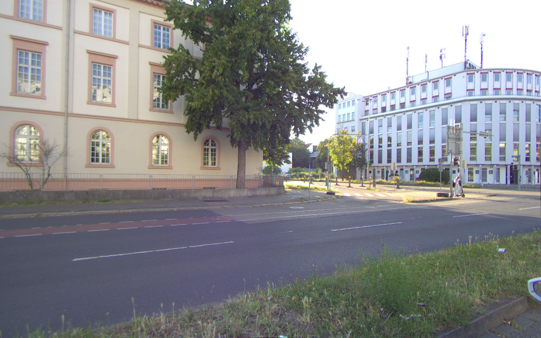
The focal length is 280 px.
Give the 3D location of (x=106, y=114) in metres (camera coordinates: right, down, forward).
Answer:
(-10.51, -3.42, 17.58)

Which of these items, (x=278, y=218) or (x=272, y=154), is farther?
(x=272, y=154)

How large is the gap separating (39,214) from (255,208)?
8.31 meters

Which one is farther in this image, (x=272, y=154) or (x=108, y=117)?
(x=272, y=154)

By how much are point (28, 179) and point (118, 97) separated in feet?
22.4

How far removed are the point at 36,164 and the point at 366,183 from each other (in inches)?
1515

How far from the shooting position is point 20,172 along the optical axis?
51.3 ft

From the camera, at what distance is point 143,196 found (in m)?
14.9

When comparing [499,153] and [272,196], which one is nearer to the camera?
[272,196]

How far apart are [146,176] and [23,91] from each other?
7.89 meters

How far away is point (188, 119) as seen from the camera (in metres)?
17.7

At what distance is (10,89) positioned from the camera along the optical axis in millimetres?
15462

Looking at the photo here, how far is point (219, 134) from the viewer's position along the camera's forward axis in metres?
21.3

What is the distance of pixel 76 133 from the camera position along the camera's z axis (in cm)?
1686

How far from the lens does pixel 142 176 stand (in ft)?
61.2

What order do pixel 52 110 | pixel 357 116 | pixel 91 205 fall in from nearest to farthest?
pixel 91 205 < pixel 52 110 < pixel 357 116

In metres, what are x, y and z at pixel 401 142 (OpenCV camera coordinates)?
(29.38, -6.15, 62.95)

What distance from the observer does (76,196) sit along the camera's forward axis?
13.4m

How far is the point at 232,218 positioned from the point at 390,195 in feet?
53.1

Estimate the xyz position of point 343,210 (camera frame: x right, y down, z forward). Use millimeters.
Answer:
(3097, 1629, 12030)

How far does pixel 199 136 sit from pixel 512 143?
6202cm

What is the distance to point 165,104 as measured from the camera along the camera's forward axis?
17577mm

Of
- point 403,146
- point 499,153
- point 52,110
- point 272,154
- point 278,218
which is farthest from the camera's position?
point 403,146
